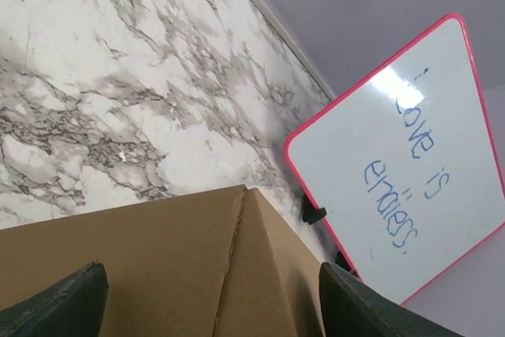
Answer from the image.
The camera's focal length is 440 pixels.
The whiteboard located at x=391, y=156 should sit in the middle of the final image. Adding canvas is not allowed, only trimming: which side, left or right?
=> left
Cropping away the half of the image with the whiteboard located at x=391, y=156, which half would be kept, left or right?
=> left
